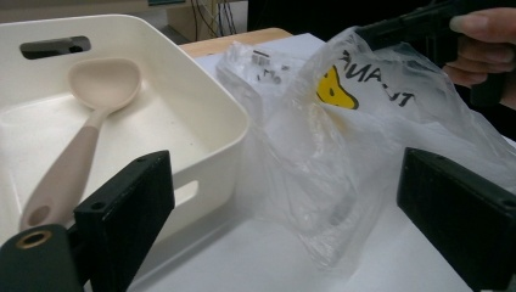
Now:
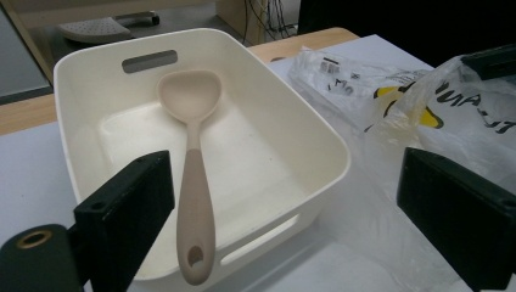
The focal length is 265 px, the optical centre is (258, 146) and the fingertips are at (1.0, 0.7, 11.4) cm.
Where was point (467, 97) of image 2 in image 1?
[370, 72]
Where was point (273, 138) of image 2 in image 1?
[193, 122]
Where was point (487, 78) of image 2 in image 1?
[377, 48]
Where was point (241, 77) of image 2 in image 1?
[160, 63]
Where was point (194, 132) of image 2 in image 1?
[97, 115]
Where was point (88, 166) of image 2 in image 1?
out of view
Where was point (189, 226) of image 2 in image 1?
[46, 188]
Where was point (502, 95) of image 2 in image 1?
[392, 64]
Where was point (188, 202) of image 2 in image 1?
[55, 169]
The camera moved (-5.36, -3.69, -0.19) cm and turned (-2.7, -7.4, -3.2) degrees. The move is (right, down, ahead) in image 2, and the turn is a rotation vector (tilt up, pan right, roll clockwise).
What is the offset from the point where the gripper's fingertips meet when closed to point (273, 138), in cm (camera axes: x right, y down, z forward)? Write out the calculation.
Match in image 1: (193, 122)
Lens distortion: small
Corrected for the turn = (193, 122) rotated by (2.7, 7.4, 3.2) degrees = (230, 107)
Shift in x = 230 - 273 = -43 px
Pixels from centre = 230 - 258 = -28 px
Depth = (focal length * move right - pixels from centre * move ahead) / shift = (265 * (-5.36) - (-28) * (-0.19)) / (-43) = (-1420.4 - 5.32) / (-43) = -1425.72 / (-43) = 33.2 cm
Right of the camera = (x - centre x) * depth / focal length = (273 - 258) * 33.2 / 265 = 1.9 cm
Down from the camera = (y - centre y) * depth / focal length = (138 - 146) * 33.2 / 265 = -1.0 cm
From the fingertips = (right, down, depth) - fingertips = (1.9, -1.0, 33.2) - (1.0, 0.7, 11.4) = (0.9, -1.7, 21.8) cm
Between the fingers? no
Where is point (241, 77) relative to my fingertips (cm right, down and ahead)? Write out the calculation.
Match in image 1: (160, 63)
Lens distortion: small
Corrected for the turn = (160, 63) rotated by (2.7, 7.4, 3.2) degrees = (201, 48)
Shift in x = 201 - 241 = -40 px
Pixels from centre = 201 - 258 = -57 px
Depth = (focal length * move right - pixels from centre * move ahead) / shift = (265 * (-5.36) - (-57) * (-0.19)) / (-40) = (-1420.4 - 10.83) / (-40) = -1431.23 / (-40) = 35.8 cm
Right of the camera = (x - centre x) * depth / focal length = (241 - 258) * 35.8 / 265 = -2.3 cm
Down from the camera = (y - centre y) * depth / focal length = (77 - 146) * 35.8 / 265 = -9.3 cm
From the fingertips = (right, down, depth) - fingertips = (-2.3, -9.3, 35.8) - (1.0, 0.7, 11.4) = (-3.3, -10.0, 24.4) cm
Between the fingers? no
